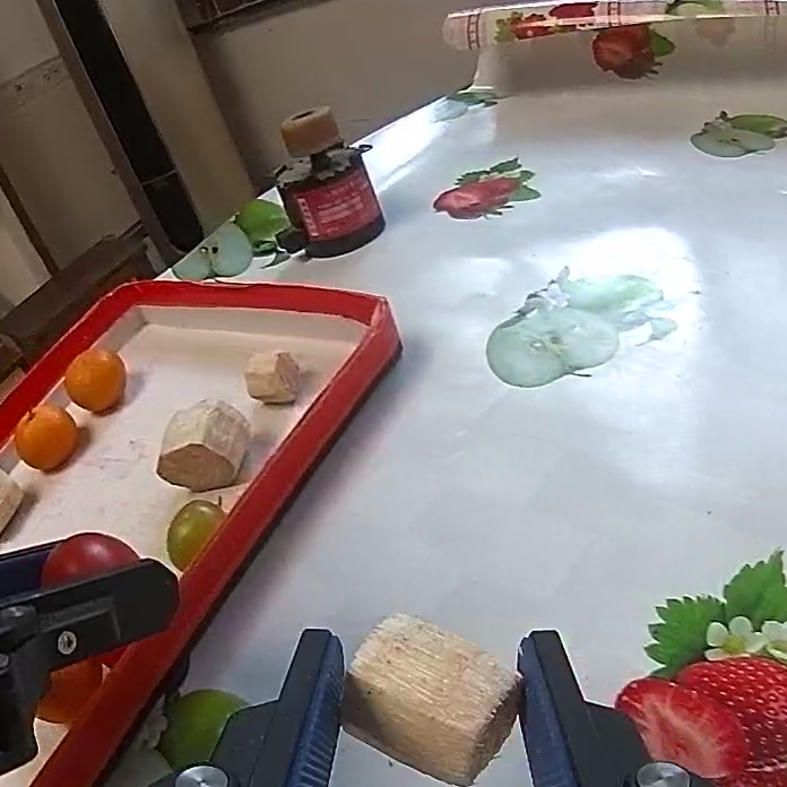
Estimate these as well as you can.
the tan cork-like block camera range ... 111 millimetres
width of the tan cork-like block in scene ... 30 millimetres
camera depth of the worktop ... 238 millimetres
